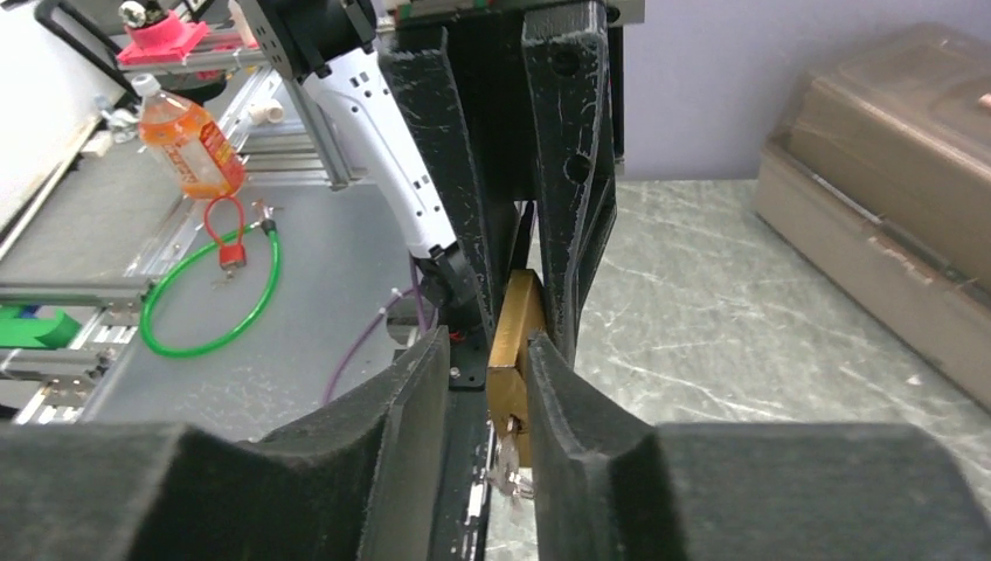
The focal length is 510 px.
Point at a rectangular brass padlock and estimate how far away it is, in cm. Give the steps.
Pixel: (521, 318)
Opposite edges: (508, 432), (524, 270)
Apparent size = √((524 - 508)² + (432 - 270)²) = 163 px
Actual size ≈ 5.4 cm
Depth = focal length × actual size / apparent size = 510 × 5.4 / 163 = 16.9 cm
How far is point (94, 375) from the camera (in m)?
0.635
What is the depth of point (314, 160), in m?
0.883
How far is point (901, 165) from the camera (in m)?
0.485
